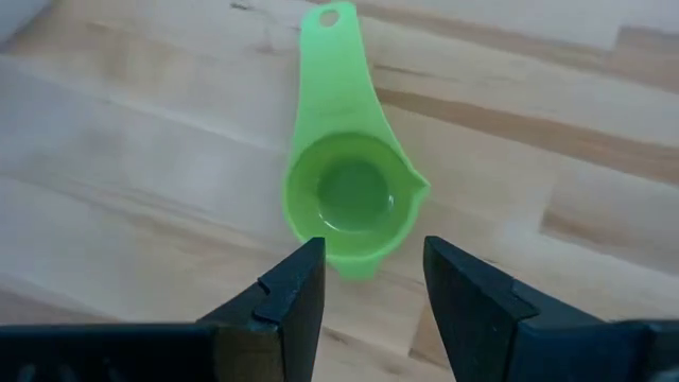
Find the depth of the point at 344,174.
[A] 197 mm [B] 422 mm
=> A
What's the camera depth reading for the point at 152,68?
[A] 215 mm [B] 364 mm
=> A
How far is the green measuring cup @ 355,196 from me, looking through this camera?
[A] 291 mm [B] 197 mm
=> B
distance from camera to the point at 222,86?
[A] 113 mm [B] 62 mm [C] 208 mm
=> C
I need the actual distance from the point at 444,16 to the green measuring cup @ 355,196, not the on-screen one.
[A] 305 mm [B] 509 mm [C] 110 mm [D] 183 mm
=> C
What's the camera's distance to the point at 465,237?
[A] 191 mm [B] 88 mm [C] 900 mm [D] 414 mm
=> A
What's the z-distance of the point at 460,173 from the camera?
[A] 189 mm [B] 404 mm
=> A
